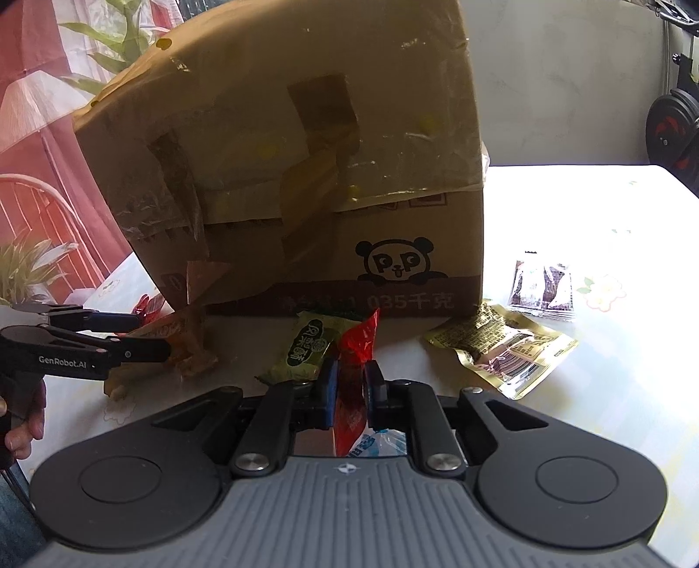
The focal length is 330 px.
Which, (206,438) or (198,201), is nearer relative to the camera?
(206,438)

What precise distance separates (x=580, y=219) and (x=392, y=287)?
8.48 inches

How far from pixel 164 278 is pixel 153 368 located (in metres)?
0.082

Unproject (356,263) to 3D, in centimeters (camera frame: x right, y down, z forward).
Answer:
(0.5, -1.6, 20.1)

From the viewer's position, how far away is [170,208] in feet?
0.670

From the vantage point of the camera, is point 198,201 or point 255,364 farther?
point 255,364

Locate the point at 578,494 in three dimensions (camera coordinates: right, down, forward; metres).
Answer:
(0.042, 0.037, 0.039)

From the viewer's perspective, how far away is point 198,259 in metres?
0.230

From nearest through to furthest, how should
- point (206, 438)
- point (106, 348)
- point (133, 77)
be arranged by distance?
point (206, 438) < point (133, 77) < point (106, 348)

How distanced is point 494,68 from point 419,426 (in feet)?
4.929

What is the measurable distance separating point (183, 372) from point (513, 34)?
5.119 feet

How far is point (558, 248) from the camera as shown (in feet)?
0.770

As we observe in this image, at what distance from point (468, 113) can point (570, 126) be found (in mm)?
1563

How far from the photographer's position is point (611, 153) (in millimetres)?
1134

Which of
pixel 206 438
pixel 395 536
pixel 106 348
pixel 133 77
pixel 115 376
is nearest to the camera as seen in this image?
pixel 395 536

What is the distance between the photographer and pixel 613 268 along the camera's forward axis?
198 mm

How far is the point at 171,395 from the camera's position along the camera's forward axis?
21.9cm

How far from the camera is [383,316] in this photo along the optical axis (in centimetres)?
22.9

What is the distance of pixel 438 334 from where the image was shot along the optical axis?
0.204 m

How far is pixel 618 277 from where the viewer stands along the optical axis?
0.190m

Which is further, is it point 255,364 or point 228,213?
point 255,364

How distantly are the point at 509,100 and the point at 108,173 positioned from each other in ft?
4.895

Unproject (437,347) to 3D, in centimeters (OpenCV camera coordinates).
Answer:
(5.6, 3.7, 19.9)
